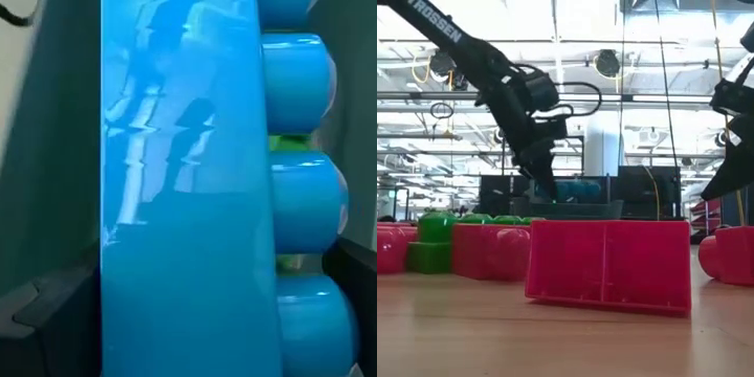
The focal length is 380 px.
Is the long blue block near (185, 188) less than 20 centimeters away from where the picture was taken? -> Yep
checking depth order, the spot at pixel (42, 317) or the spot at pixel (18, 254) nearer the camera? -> spot at pixel (42, 317)
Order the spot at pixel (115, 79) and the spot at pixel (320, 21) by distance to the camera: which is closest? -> spot at pixel (115, 79)
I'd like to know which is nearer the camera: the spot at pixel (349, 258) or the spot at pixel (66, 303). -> spot at pixel (66, 303)
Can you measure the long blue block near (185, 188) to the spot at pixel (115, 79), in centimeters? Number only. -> 2.8
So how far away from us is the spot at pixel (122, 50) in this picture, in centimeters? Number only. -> 8.3
